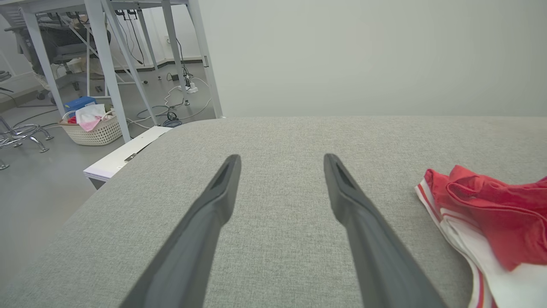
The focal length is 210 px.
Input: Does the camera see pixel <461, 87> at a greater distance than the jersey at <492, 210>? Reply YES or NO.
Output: YES
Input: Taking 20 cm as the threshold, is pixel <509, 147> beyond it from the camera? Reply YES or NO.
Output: YES
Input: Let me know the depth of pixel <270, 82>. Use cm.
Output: 69.1 cm
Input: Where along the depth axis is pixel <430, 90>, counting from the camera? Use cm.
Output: 62.9 cm
